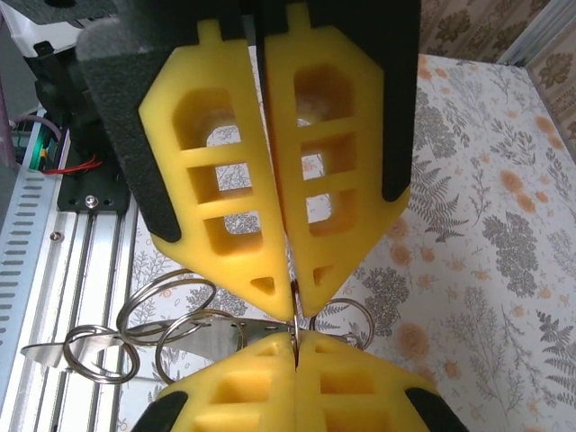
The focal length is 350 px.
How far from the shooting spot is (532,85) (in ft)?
2.26

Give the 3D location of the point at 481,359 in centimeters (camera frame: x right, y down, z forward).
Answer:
(22.6, 17.0, 41.1)

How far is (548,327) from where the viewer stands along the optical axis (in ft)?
1.48

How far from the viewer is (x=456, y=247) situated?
47.5 cm

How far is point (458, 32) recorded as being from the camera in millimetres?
703

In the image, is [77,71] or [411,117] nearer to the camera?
[411,117]

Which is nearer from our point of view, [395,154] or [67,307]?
[395,154]

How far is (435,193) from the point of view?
50.8 cm

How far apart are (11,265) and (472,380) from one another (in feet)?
1.67

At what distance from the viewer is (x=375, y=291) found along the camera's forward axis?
16.61 inches

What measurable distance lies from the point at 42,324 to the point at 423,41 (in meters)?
0.79

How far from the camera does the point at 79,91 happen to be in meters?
0.31

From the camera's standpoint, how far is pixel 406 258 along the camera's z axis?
1.476 feet

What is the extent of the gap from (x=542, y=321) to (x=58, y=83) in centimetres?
60.4

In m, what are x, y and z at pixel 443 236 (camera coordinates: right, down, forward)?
(0.208, 0.028, 0.478)

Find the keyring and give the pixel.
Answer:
[166, 316]

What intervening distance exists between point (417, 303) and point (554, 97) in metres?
0.57

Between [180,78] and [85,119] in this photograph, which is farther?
[85,119]
